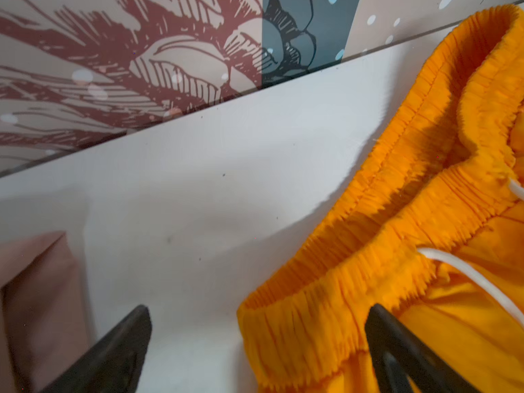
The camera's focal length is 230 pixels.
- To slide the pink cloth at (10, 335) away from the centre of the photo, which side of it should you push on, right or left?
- right
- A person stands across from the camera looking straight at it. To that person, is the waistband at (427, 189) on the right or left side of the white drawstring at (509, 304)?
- right
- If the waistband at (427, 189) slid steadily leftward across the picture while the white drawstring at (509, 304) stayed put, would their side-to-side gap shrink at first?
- no
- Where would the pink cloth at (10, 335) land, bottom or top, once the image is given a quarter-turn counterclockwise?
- bottom
